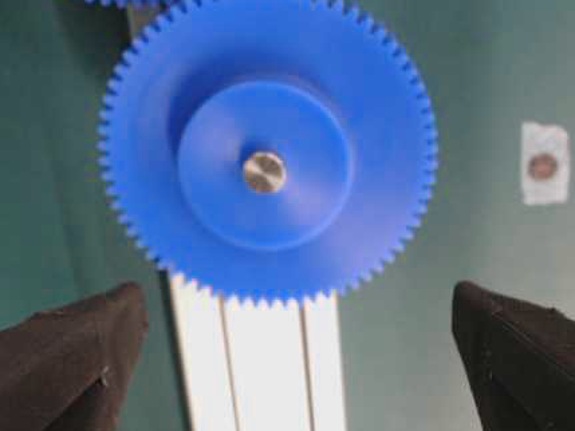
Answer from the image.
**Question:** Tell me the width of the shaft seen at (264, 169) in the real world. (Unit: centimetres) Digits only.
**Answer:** 1.2

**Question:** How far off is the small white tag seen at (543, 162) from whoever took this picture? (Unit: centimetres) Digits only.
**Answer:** 33.2

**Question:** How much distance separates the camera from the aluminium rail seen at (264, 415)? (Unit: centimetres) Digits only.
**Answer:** 36.1

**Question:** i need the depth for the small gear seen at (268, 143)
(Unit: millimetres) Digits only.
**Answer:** 249

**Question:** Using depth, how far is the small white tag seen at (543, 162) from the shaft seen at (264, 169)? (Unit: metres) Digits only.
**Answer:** 0.132

